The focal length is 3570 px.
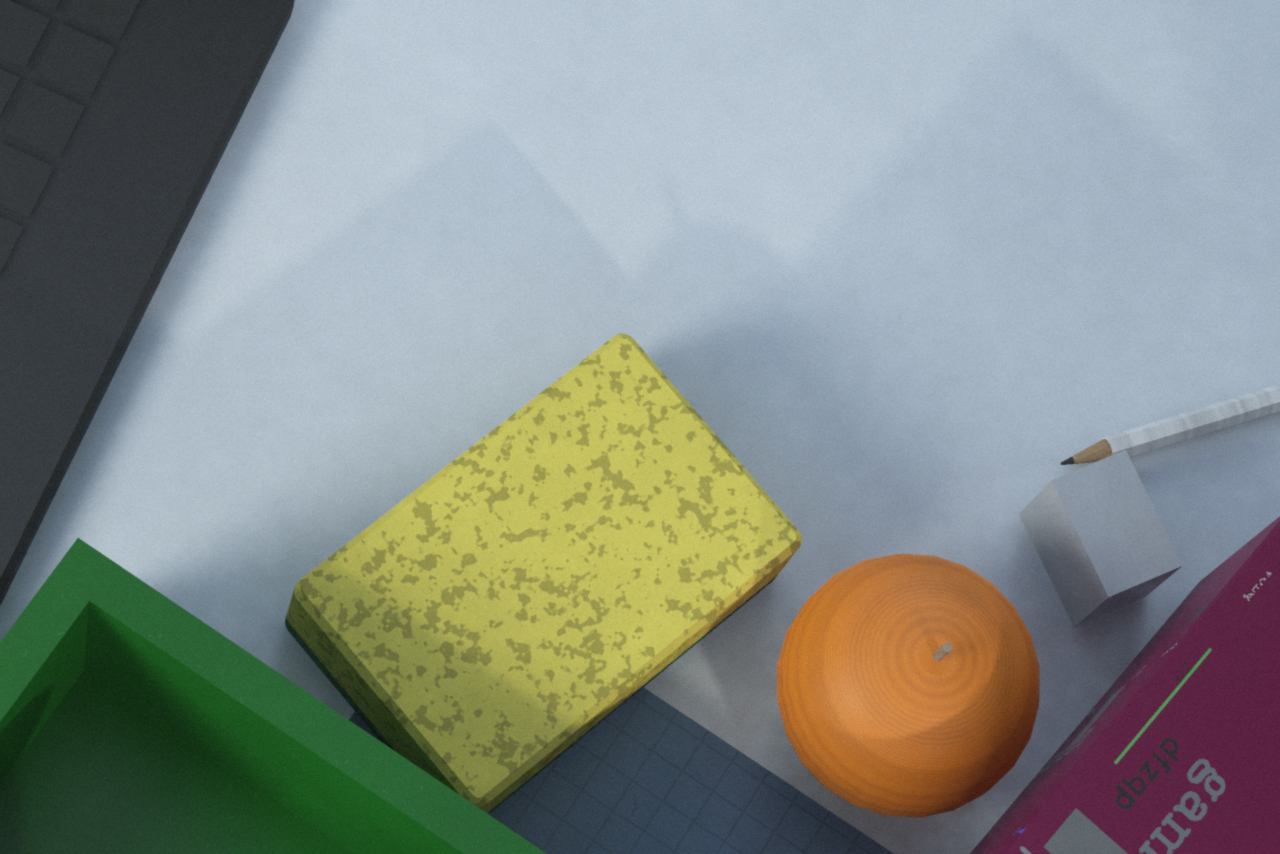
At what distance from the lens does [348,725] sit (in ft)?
2.791

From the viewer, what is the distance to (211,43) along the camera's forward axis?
96.5cm

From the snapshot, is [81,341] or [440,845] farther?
[81,341]

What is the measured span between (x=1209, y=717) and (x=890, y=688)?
7.9cm

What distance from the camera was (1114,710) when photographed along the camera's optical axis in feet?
2.943

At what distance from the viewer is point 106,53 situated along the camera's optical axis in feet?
3.143

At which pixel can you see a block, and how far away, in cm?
[1100, 538], 94.3 cm

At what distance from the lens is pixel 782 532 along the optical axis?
3.035ft

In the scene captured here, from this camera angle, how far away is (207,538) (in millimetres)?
936

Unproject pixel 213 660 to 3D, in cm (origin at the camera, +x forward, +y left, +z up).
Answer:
(85.0, 10.1, -5.6)

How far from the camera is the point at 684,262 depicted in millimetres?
982

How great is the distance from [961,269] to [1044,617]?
0.332ft

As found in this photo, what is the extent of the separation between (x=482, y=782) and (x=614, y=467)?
90 mm

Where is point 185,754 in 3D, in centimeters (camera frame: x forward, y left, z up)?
(91.5, 11.6, -8.4)

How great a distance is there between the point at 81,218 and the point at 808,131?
0.671 ft

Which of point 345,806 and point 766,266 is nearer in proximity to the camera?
point 345,806

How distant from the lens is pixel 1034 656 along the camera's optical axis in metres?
0.915

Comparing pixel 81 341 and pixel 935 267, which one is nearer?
pixel 81 341
